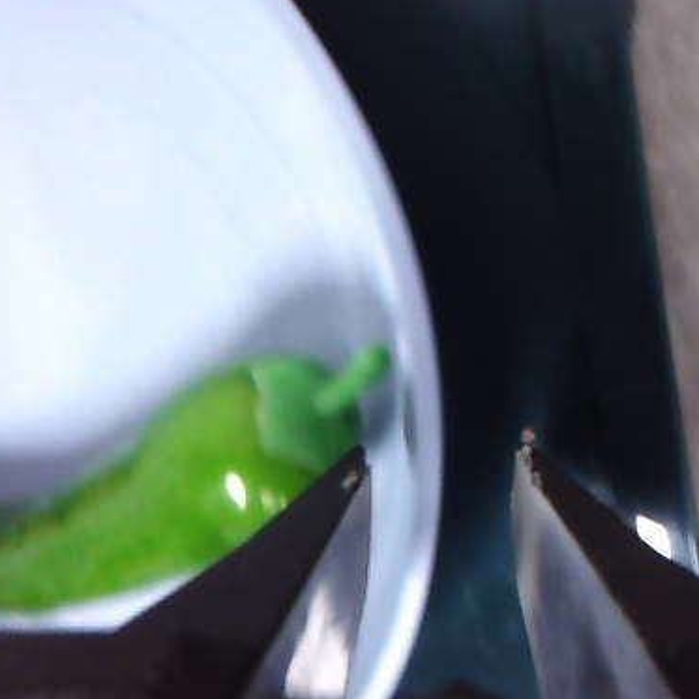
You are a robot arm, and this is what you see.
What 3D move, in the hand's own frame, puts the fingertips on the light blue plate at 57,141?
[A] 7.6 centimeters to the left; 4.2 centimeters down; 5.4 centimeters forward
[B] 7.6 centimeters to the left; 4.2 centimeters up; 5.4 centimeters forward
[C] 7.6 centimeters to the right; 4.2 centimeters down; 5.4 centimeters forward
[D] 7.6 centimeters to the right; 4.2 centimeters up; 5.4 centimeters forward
[B] 7.6 centimeters to the left; 4.2 centimeters up; 5.4 centimeters forward
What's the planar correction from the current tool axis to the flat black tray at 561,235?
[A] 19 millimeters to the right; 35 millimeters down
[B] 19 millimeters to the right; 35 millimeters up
[B] 19 millimeters to the right; 35 millimeters up
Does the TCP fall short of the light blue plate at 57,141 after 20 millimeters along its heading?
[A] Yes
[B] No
[A] Yes
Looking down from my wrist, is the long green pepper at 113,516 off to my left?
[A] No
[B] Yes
[B] Yes
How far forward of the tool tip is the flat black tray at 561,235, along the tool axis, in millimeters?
14 millimeters.
